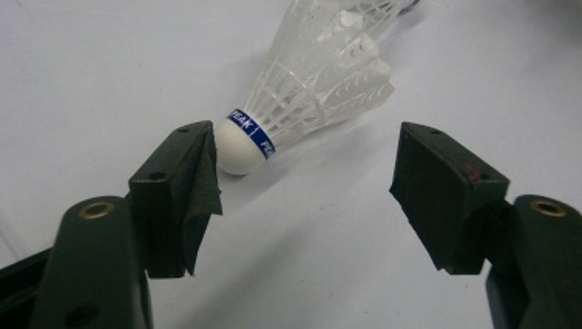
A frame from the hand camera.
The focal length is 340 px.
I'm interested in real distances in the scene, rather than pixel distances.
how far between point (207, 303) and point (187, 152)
About 7.3 centimeters
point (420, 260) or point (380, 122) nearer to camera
Point (420, 260)
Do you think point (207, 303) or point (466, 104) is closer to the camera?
Point (207, 303)
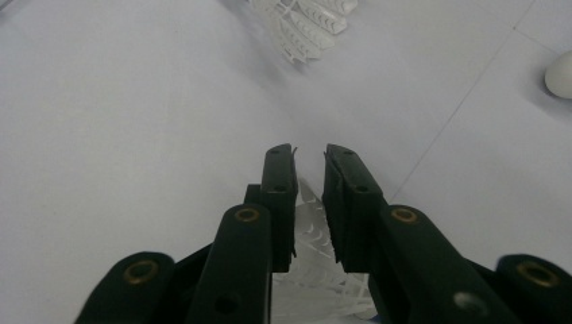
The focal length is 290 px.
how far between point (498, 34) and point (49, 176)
About 26.6 centimeters
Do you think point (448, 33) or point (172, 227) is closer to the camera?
Point (172, 227)
